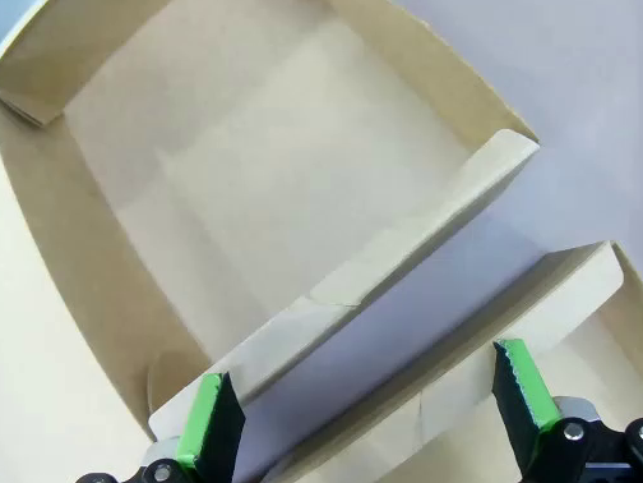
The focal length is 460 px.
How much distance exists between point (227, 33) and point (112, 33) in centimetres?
7.9

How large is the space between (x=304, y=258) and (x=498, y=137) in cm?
12.7

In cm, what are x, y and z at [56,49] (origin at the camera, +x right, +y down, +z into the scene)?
(-16.4, -11.6, 23.5)

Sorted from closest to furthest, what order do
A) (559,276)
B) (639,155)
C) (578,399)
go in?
(578,399), (559,276), (639,155)

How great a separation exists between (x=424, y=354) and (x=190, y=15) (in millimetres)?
252

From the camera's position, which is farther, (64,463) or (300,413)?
(300,413)

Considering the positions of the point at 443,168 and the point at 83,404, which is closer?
the point at 83,404

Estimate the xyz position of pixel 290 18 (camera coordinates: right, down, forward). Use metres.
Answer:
(-0.021, -0.135, 0.260)

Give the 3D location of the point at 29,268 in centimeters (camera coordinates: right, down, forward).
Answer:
(-13.9, 1.3, 18.9)

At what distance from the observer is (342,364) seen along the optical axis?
24.1 cm

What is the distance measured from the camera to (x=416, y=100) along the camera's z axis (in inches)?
9.53

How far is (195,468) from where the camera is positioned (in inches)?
3.71

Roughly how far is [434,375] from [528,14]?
0.714ft

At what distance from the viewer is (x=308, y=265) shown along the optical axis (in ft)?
0.815

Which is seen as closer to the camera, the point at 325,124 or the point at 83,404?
the point at 83,404

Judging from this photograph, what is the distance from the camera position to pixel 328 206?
24.8 centimetres

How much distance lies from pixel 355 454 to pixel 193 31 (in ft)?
0.858

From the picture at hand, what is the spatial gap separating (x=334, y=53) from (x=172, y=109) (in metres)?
0.105

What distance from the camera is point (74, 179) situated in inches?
10.25

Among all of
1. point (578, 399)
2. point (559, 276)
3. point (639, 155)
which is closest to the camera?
point (578, 399)

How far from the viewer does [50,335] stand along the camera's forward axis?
0.185 meters

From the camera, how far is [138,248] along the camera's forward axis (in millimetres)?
269

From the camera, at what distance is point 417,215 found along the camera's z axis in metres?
0.155
